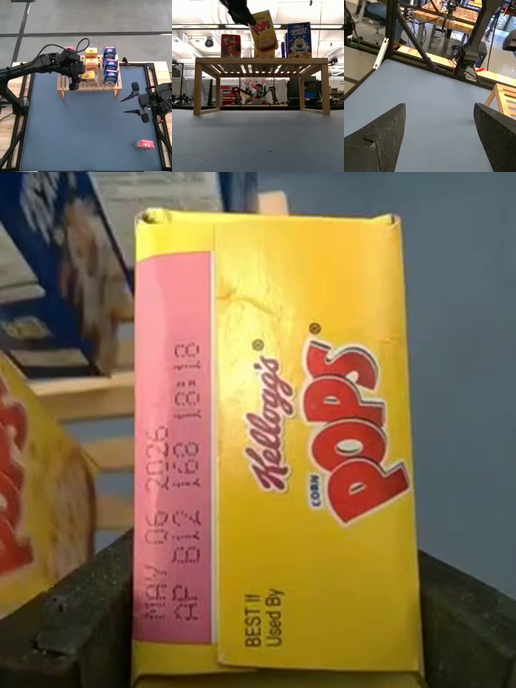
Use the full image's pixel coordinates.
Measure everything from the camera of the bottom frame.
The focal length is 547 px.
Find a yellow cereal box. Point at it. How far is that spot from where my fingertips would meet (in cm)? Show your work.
Where the fingertips would meet: at (256, 546), depth ≈ 11.0 cm
Yellow cereal box: at (264, 455), depth ≈ 7.1 cm
Forward = object depth − fingertip depth = 7.1 − 11.0 = -3.9 cm
Right of the fingertips ≈ -0.2 cm
Down from the fingertips ≈ -1.8 cm
Distance = √(forward² + right² + down²) = √((-3.9)² + (-0.2)² + (-1.8)²) = 4.3 cm
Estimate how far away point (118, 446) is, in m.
0.244
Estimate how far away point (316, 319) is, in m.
0.074
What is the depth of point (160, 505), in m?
0.071
